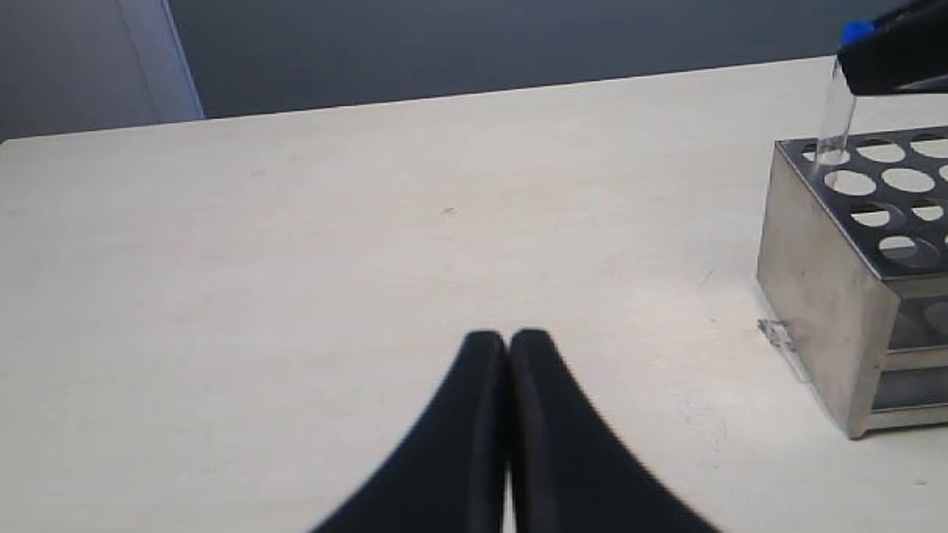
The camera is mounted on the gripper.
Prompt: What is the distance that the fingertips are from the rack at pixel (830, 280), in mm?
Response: 268 mm

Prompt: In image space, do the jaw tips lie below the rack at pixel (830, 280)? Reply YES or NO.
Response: YES

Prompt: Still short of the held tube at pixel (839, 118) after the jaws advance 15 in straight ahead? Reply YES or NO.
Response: NO

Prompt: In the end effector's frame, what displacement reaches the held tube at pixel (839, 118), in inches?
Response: right by 6.1 in, down by 1.0 in, forward by 9.6 in

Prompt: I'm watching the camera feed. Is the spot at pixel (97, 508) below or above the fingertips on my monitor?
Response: below

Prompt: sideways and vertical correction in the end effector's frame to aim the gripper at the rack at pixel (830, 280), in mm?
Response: right by 146 mm, down by 89 mm

